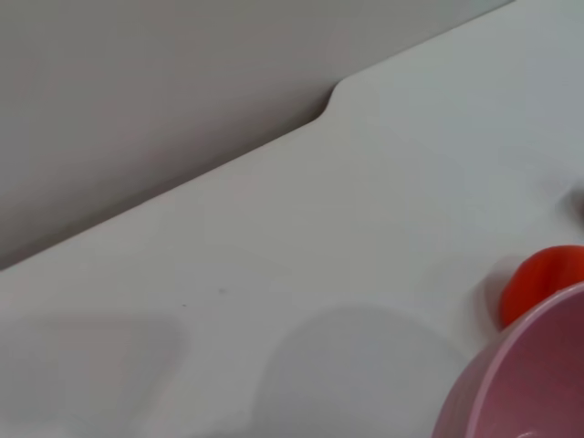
From the viewpoint of this shot, is point (572, 131) under 27 centimetres away? Return a boolean. False
From the viewpoint of this shot, is point (381, 376) under 17 centimetres away? Return a boolean. False
From the viewpoint of this shot, is point (510, 208) under 24 centimetres away? Return a boolean. False
From the viewpoint of this shot, is point (413, 19) under 30 centimetres away? Return a boolean. False
From the viewpoint of this shot, is point (455, 114) under 110 centimetres away? Return a boolean. True
From the viewpoint of this shot, is point (473, 168) under 20 centimetres away? Return a boolean. False
Estimate the camera's range to point (557, 179). Give it in centimetres. No need to be exact. Write numbers in words. Forty-five centimetres.
